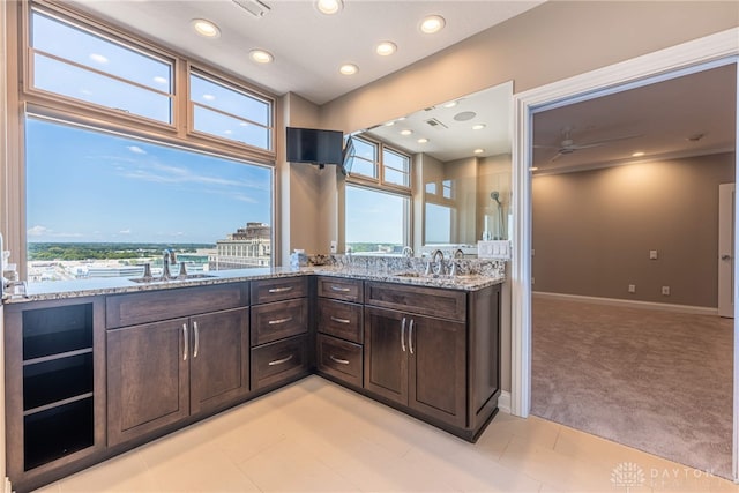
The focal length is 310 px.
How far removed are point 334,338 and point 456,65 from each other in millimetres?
2405

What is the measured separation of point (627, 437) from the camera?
191 centimetres

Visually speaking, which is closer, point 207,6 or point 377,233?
point 207,6

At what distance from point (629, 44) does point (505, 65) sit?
0.70 m

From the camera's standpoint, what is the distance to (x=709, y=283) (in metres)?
4.91

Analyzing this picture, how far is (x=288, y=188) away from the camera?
3.30m

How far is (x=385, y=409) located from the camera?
225 cm

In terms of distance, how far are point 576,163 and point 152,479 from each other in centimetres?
688

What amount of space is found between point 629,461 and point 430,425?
3.54 ft

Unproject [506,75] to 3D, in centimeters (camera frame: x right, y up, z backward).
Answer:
(97, 122, -223)

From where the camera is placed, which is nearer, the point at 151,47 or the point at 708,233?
the point at 151,47

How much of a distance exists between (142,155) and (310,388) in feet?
7.61

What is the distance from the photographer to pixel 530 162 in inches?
86.1

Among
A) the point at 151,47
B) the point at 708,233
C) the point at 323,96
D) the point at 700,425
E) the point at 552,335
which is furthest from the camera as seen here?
the point at 708,233

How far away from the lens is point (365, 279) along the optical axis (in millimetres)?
2363

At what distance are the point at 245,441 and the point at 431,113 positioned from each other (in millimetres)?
2736

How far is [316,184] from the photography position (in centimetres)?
354

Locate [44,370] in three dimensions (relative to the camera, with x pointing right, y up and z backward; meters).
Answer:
(-1.92, -0.73, -1.85)

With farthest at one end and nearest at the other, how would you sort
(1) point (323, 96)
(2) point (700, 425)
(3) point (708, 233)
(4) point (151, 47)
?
(3) point (708, 233)
(1) point (323, 96)
(4) point (151, 47)
(2) point (700, 425)

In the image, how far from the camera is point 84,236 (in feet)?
7.38

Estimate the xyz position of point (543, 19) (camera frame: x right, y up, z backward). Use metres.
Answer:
(1.14, 1.50, -2.06)

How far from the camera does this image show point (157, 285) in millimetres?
1864

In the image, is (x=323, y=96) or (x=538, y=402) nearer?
(x=538, y=402)
